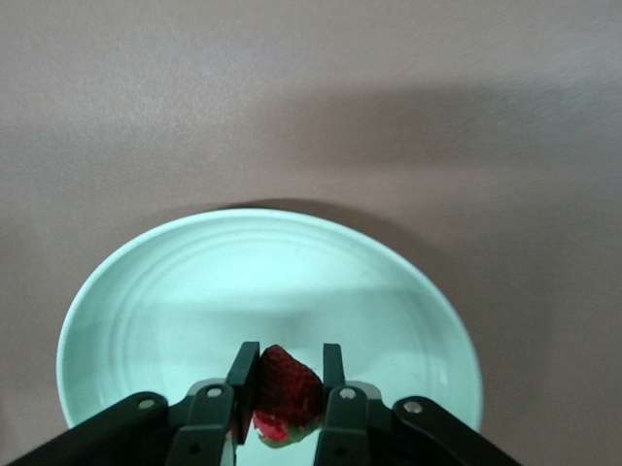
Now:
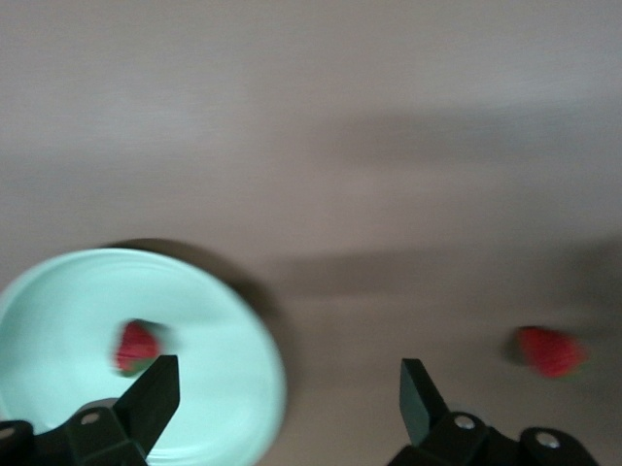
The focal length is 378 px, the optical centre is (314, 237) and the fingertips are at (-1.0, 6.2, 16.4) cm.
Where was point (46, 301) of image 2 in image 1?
[130, 288]
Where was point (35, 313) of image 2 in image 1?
[118, 303]
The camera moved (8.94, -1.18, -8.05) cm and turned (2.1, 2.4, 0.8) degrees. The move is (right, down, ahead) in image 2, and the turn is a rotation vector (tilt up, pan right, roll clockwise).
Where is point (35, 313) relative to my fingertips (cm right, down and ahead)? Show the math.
In image 1: (118, 303)
Lens distortion: small
Corrected for the turn = (118, 303) rotated by (-2.1, -2.4, -0.8) degrees = (97, 322)
Disparity in x = 97 - 35 = 62 px
Pixels from centre = 97 - 314 = -217 px
Depth = (focal length × move right - pixels from centre × move ahead) / disparity = (378 × 8.94 - (-217) × (-8.05)) / 62 = (3379.32 - 1746.85) / 62 = 1632.47 / 62 = 26.3 cm
Right of the camera ≈ -19.6 cm
Down from the camera ≈ 5.4 cm
Offset = (right, down, depth) - fingertips = (-19.6, 5.4, 26.3) - (-1.0, 6.2, 16.4) = (-18.6, -0.8, 9.9) cm
Would the fingertips close on that exact spot? no
